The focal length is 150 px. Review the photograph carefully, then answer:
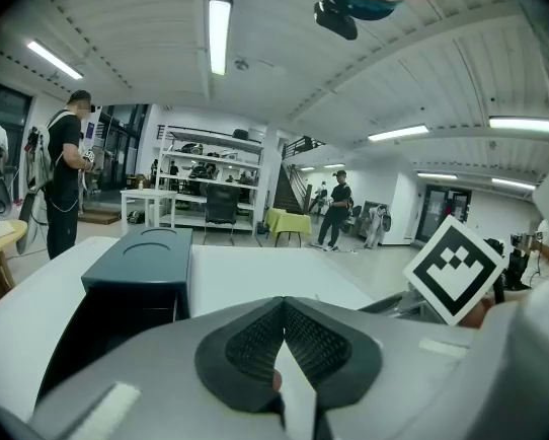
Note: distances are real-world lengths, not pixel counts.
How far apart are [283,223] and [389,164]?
13.759 ft

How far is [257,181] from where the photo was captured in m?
3.462

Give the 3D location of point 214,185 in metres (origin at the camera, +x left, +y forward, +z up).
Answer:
(0.912, 2.223, 0.529)

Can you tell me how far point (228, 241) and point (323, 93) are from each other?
10.108 ft

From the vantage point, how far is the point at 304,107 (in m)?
2.693

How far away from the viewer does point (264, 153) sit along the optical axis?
10.939 feet

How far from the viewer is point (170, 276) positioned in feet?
0.594

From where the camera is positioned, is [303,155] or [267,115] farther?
[303,155]

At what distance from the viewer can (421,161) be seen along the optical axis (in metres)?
3.444

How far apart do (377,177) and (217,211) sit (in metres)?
4.928

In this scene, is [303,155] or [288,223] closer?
[288,223]

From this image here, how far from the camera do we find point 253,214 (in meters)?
3.469

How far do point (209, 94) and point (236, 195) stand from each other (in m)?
2.271

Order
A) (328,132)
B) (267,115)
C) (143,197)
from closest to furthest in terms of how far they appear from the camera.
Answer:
(143,197), (267,115), (328,132)

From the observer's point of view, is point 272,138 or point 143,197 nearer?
point 143,197

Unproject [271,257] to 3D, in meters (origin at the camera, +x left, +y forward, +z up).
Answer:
(0.009, 0.474, -0.117)

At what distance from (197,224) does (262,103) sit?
295.2 centimetres

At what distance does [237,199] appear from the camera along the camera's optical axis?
2.397m

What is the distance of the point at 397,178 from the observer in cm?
378.6

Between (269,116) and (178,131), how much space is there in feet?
6.716

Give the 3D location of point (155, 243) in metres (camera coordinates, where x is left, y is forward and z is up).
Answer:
(0.237, 0.262, -0.046)

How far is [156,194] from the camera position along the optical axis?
71.30 inches

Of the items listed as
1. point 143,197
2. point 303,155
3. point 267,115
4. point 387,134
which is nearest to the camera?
point 143,197
